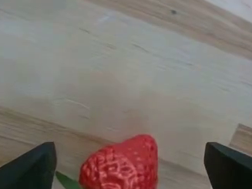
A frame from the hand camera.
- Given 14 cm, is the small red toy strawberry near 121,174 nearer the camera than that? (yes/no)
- yes
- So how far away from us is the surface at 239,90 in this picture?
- ~11.8 cm
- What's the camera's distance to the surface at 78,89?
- ~10.6 cm
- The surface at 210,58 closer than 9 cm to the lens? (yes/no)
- no
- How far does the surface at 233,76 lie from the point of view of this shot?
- ~11.7 cm
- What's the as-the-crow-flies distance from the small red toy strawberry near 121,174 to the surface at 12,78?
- ~5.9 cm
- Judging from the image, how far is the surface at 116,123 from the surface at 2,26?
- ~6.2 cm
